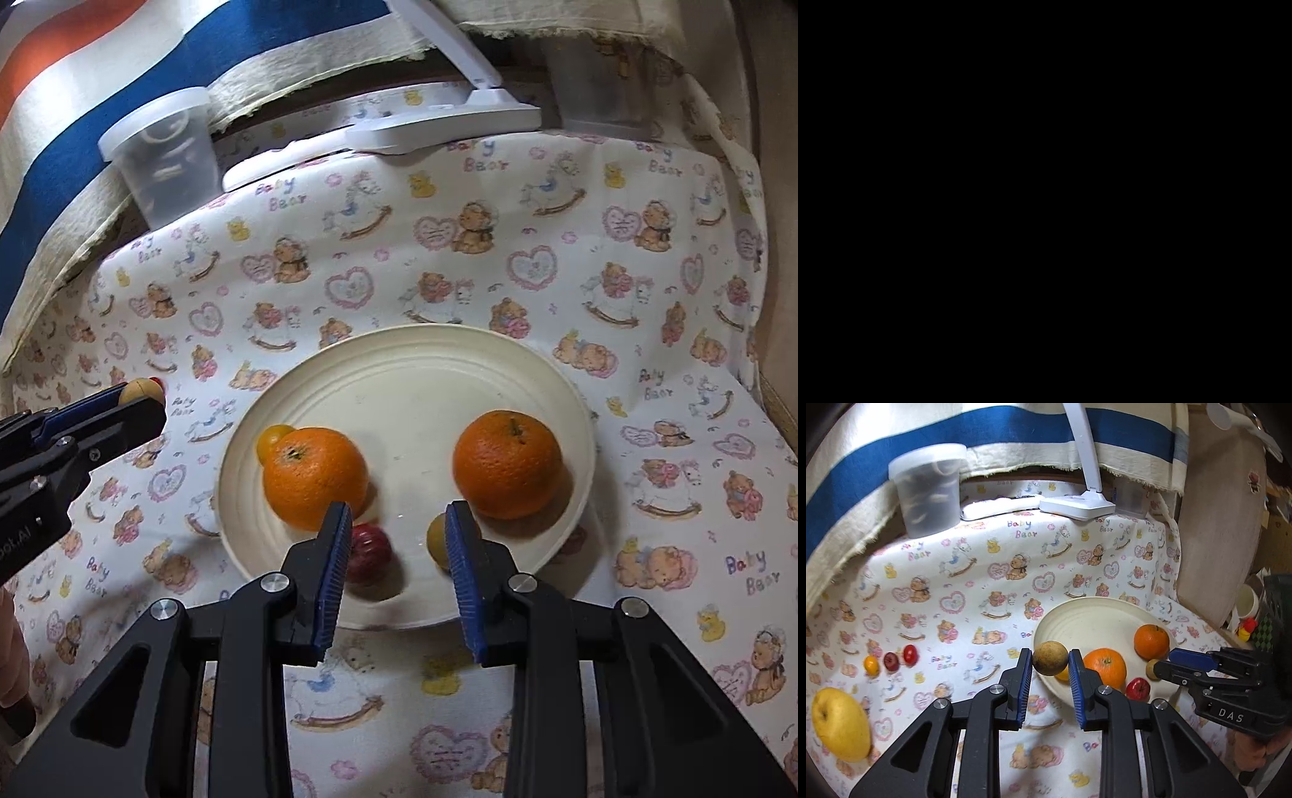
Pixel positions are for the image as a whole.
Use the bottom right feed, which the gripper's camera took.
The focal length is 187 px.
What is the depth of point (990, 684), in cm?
19.1
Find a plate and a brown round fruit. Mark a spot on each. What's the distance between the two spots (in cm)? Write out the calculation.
Plate: at (1097, 613), depth ≈ 28.4 cm
Brown round fruit: at (1049, 657), depth ≈ 11.2 cm
Difference across the image ≈ 8.0 cm
Depth difference = 28.4 − 11.2 = 17.2 cm
Distance = √(difference across the image² + depth difference²) = √(8.0² + 17.2²) = 19.0 cm
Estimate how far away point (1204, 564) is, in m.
0.29
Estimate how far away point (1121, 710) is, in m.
0.06
